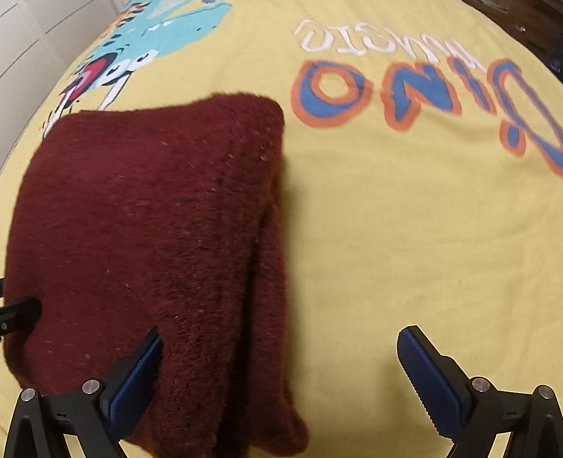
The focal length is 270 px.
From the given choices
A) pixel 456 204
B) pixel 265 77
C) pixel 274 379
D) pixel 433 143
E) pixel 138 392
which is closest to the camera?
pixel 138 392

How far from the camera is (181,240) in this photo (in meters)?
0.104

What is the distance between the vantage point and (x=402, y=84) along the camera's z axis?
0.731ft

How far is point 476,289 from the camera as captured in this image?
13.8cm

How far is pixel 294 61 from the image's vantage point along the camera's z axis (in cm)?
26.5

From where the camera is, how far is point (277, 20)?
341 millimetres

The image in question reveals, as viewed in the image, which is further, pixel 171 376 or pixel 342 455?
pixel 342 455

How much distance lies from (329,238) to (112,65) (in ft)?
1.975

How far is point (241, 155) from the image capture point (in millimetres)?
117

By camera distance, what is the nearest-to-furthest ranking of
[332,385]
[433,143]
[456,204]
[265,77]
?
[332,385], [456,204], [433,143], [265,77]

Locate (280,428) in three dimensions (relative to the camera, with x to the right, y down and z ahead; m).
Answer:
(-0.001, 0.088, 0.095)

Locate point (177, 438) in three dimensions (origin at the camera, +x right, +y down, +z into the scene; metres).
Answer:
(-0.040, 0.077, 0.072)

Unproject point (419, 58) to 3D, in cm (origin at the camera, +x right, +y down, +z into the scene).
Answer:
(16.8, -21.8, 25.0)

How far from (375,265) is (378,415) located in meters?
0.093

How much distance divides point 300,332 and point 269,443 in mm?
69

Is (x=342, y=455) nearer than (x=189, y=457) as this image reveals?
No

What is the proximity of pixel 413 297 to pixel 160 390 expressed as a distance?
0.476 ft

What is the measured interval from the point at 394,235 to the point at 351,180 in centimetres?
5.1

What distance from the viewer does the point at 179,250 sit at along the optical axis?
10.3 cm

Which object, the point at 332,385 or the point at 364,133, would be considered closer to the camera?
the point at 332,385

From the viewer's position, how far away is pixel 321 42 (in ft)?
0.929

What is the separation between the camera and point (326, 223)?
175 mm

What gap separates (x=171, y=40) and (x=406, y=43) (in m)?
0.413
